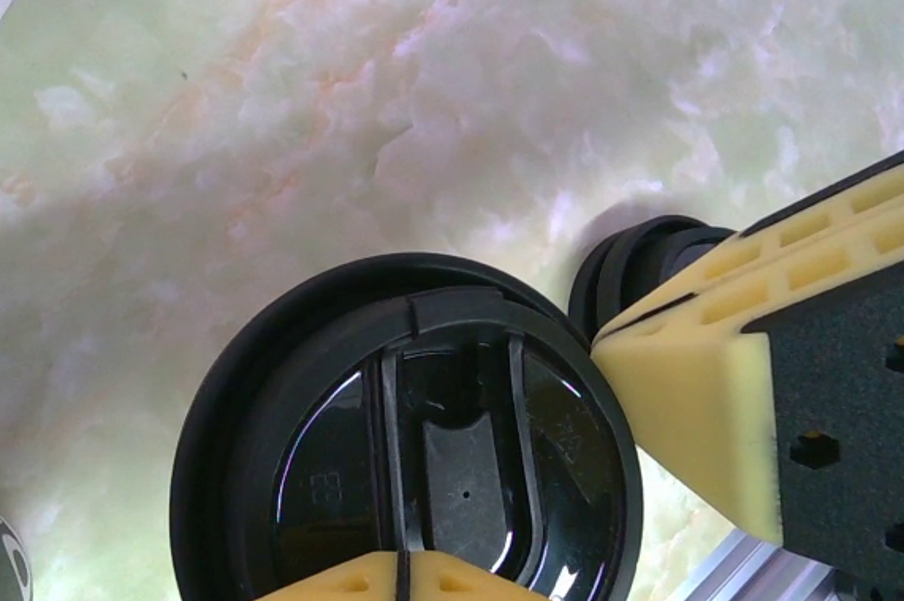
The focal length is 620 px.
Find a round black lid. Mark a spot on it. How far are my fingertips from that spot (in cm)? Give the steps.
Where the fingertips would meet: at (404, 546), depth ≈ 9.5 cm
Round black lid: at (440, 415), depth ≈ 10.0 cm
Forward = object depth − fingertip depth = 10.0 − 9.5 = 0.5 cm
Right of the fingertips ≈ 0.6 cm
Down from the fingertips ≈ -2.0 cm
Distance = √(forward² + right² + down²) = √(0.5² + 0.6² + (-2.0)²) = 2.1 cm
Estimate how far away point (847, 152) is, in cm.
31.6
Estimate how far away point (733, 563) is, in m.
0.271
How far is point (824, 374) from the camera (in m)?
0.080
